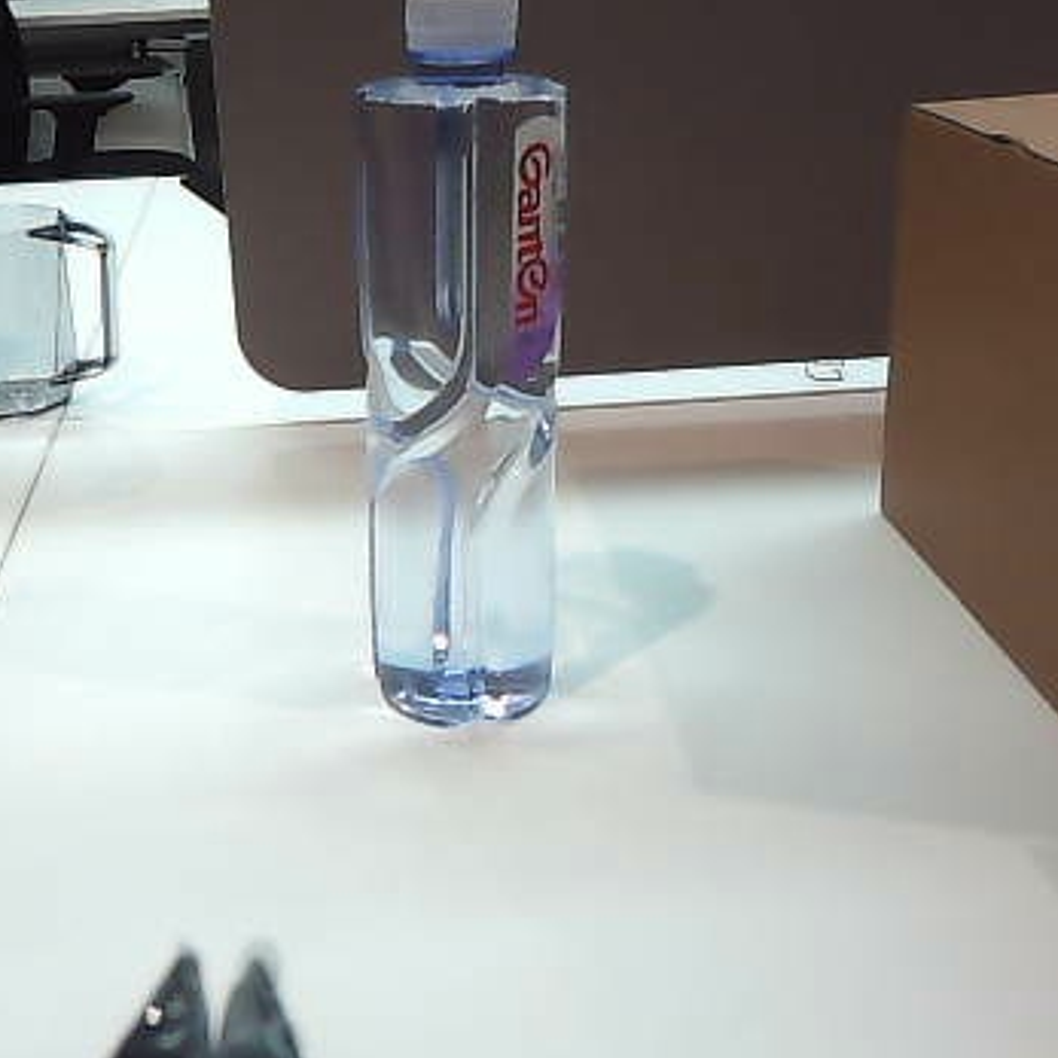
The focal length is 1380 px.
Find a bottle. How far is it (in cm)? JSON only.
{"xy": [458, 135], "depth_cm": 39.1}
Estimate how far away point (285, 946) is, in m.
0.371
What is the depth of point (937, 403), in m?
0.534
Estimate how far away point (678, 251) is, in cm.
70.3
